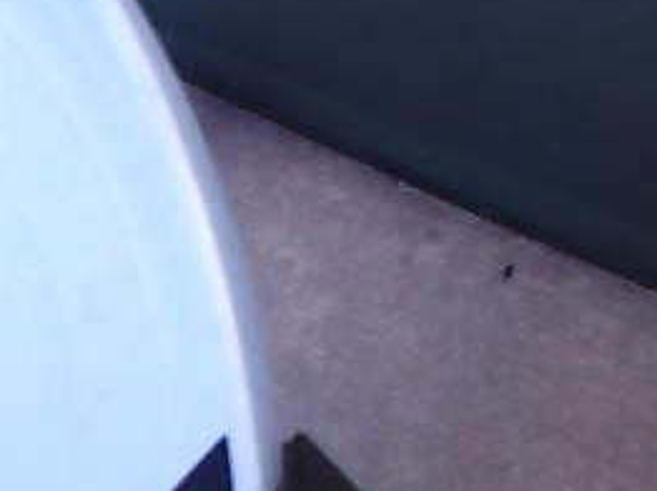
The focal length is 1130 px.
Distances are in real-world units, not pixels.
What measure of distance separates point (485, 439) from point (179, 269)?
190mm

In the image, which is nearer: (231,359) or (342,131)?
(231,359)

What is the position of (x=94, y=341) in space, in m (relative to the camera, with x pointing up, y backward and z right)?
(-0.013, -0.147, -0.031)

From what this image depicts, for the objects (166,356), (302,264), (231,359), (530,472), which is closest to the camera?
(231,359)

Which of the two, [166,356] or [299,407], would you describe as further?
[299,407]

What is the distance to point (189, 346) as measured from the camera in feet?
0.443

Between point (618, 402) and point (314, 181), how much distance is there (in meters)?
0.105

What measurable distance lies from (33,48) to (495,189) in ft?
0.644

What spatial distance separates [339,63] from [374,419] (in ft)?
0.352

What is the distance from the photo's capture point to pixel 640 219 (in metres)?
0.309

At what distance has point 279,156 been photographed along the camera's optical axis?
1.116ft

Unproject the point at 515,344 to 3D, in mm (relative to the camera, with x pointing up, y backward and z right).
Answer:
(-27, -311, 50)

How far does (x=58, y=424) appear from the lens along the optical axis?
0.151 metres

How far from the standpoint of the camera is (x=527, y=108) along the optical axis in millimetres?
325

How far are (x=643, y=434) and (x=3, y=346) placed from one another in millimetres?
192

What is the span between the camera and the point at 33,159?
0.147 metres

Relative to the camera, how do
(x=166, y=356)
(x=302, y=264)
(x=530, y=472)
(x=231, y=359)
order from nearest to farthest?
(x=231, y=359) → (x=166, y=356) → (x=530, y=472) → (x=302, y=264)

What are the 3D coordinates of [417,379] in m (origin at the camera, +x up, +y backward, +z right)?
(-0.037, -0.313, 0.024)

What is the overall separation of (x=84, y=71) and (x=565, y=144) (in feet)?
0.681

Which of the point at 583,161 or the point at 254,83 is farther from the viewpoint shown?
the point at 254,83

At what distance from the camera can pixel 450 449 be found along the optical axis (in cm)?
30.6

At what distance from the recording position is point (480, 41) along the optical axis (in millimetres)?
334

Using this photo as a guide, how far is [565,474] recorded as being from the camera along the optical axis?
299mm
